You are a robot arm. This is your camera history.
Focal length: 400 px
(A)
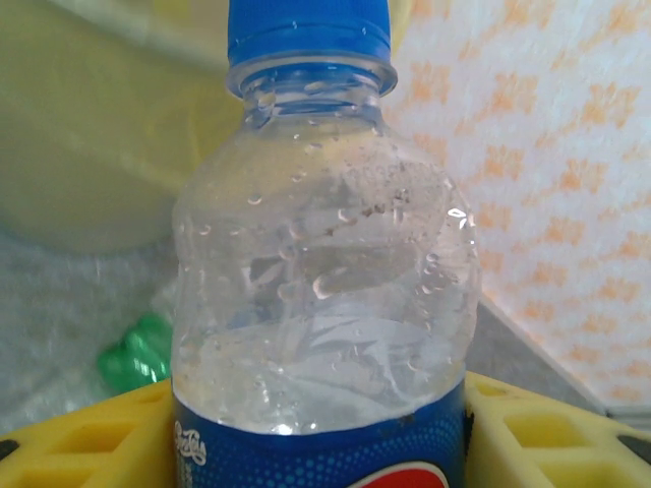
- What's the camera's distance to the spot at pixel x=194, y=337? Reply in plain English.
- The depth is 0.070 m.
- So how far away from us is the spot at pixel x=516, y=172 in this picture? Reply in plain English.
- Depth: 0.519 m.
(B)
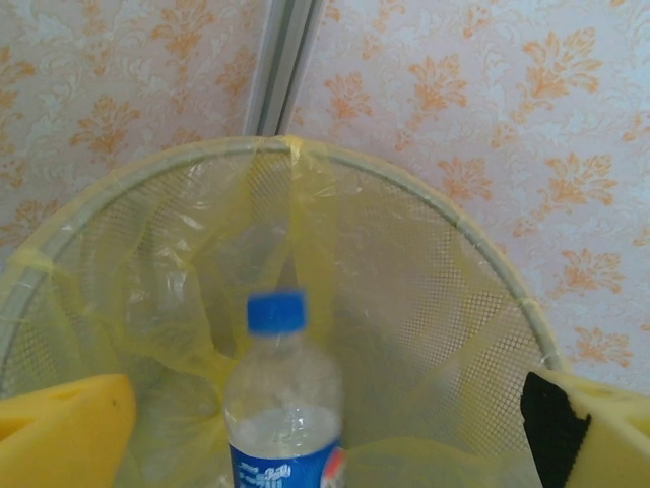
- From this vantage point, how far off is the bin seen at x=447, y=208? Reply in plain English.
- It's about 0.255 m away.
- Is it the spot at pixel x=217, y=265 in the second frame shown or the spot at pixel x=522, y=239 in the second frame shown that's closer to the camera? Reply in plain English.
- It looks like the spot at pixel x=217, y=265 in the second frame shown is nearer.
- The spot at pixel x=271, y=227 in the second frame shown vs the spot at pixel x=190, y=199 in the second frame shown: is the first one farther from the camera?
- Yep.
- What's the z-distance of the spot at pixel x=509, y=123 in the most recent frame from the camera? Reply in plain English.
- About 0.335 m from the camera.
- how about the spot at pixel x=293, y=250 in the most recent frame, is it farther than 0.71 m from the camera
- Nope.
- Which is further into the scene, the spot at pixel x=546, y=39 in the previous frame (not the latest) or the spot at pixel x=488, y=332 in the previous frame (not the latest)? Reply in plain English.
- The spot at pixel x=488, y=332 in the previous frame (not the latest) is deeper.
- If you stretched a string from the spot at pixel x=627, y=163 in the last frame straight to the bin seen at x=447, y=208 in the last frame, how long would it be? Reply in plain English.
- Best guess: 0.165 m.
